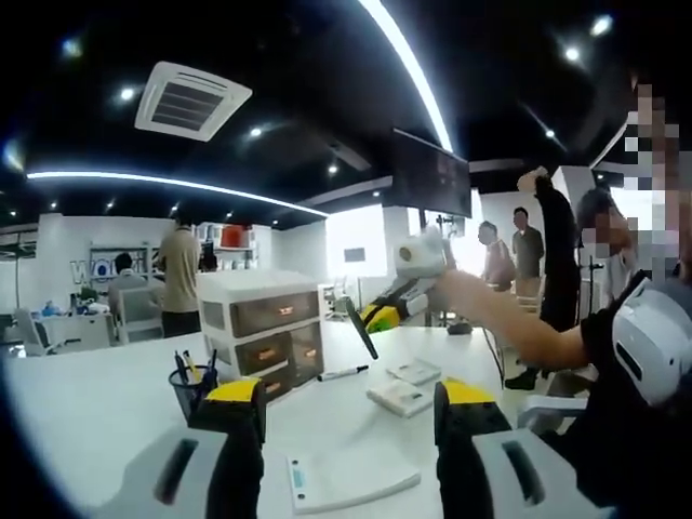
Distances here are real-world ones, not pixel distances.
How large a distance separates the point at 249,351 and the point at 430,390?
13.61 inches

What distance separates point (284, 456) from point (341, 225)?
5653 millimetres

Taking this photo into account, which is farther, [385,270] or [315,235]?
[315,235]

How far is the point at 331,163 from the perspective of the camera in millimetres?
3696

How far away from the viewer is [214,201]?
419.2 cm

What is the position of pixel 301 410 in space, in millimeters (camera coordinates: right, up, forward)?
(-88, -245, 353)

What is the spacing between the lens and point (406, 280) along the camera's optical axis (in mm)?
361

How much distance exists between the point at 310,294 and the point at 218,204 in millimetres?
5124

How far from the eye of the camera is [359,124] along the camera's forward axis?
8.525ft

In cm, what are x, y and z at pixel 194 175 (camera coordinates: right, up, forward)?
(-269.7, 170.6, 300.3)

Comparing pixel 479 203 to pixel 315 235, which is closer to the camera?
pixel 479 203

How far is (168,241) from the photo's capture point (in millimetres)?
1408

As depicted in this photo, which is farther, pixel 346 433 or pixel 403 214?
pixel 403 214

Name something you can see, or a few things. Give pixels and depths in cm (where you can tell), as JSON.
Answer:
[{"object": "marker", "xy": [345, 373], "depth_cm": 50.1}, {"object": "black mesh pen cup", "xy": [191, 389]}, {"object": "white desk", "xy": [98, 399]}]

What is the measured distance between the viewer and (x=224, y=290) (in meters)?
0.327

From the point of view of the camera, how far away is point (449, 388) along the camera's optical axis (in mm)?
90

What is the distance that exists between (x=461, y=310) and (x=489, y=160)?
13.149ft

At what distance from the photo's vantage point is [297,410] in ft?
1.153
